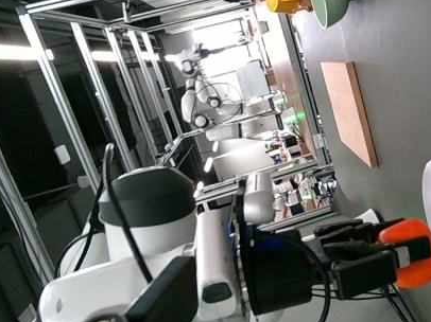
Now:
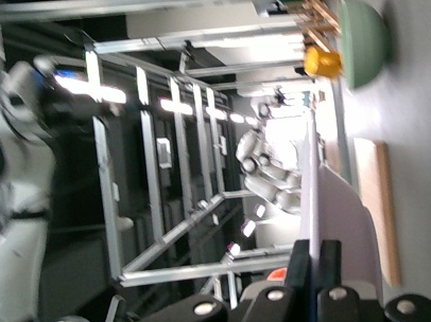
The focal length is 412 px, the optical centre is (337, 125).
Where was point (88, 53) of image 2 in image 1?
[22, 16]
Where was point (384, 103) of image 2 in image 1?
[350, 34]
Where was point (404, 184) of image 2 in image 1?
[376, 92]
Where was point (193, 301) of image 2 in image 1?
on the gripper
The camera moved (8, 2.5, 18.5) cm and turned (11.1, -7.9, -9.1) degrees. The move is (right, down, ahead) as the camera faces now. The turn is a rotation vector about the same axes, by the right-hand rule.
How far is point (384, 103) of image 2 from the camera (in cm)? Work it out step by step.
Match in image 1: (350, 34)
Lens distortion: small
With the camera's turn undone = (350, 34) rotated by (-11.1, 7.9, 9.1) degrees = (414, 122)
Disparity in x = 414 − 384 = 30 px
Pixels from centre = 414 − 337 = 77 px
Depth = (focal length × move right − pixels from centre × move ahead) / disparity = (412 × 8 − 77 × 18.5) / 30 = (3296 − 1424.5) / 30 = 1871.5 / 30 = 62.4 cm
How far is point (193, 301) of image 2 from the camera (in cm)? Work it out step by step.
Match in image 1: it moves with the camera, so can't triangulate
Depth ≈ 11.3 cm
